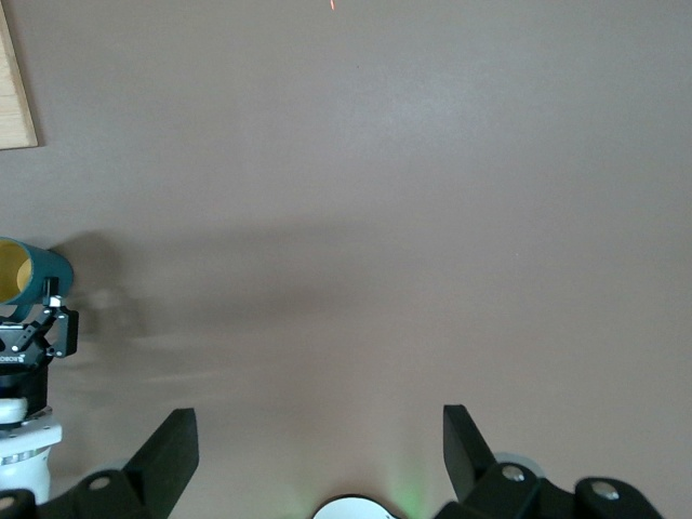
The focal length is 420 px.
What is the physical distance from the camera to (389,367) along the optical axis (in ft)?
2.098

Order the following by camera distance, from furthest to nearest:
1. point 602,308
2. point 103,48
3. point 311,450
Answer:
point 311,450
point 602,308
point 103,48

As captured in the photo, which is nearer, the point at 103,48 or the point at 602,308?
the point at 103,48

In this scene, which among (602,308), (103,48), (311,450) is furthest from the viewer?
(311,450)

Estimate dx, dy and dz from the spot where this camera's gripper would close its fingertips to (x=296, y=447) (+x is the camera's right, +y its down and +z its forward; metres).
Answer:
(-0.073, 0.241, 0.511)

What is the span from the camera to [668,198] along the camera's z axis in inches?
22.60

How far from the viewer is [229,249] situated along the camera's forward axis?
59.8 cm

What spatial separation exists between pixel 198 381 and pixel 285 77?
0.464 meters

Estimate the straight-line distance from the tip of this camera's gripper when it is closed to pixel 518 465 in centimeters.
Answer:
7.9

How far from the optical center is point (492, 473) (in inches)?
4.18

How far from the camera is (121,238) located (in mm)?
595

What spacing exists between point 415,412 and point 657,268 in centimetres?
41.4

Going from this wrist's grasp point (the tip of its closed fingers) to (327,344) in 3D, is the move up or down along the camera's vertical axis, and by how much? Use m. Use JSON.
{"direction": "down", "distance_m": 0.066}

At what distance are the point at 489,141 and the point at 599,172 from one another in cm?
16.0

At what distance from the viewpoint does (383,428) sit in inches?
26.18

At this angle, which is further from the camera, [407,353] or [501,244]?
[407,353]

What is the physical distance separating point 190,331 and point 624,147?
26.22 inches

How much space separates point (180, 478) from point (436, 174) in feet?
1.660

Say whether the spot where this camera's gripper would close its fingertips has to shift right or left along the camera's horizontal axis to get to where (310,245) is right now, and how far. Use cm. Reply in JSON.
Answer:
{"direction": "left", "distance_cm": 4.3}

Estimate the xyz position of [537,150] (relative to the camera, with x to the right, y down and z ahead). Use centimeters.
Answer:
(25.5, -14.9, 56.1)

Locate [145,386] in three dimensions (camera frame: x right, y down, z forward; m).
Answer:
(-0.318, 0.196, 0.651)

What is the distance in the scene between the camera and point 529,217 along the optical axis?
1.913ft

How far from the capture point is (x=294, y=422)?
664 mm

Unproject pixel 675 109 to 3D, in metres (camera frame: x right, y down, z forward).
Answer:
(0.431, -0.200, 0.547)

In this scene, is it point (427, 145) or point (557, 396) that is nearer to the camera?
point (427, 145)

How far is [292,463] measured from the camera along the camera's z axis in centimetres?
68.2

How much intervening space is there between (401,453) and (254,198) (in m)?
0.464
